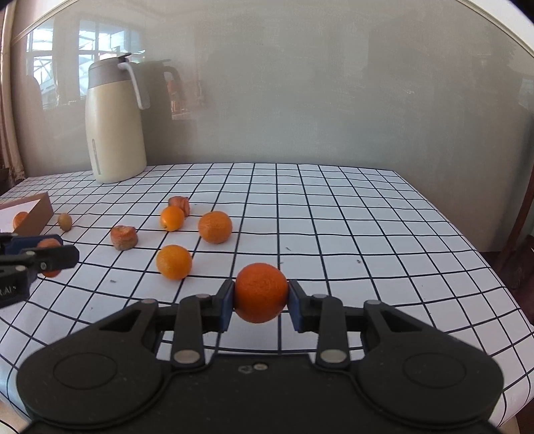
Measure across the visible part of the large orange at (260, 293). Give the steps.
Physical span: about 3.3 cm
Edges: (259, 323), (263, 263)
Span in pixels = sqrt((263 - 259)^2 + (323 - 263)^2) = 60 px
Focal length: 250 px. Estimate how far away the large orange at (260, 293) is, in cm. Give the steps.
Distance = focal length * physical span / span in pixels = 250 * 3.3 / 60 = 13.8 cm
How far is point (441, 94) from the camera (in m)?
0.445
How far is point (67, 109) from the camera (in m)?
0.508
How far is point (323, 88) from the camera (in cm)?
48.3
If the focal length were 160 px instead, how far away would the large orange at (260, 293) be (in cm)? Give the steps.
Distance = focal length * physical span / span in pixels = 160 * 3.3 / 60 = 8.8 cm
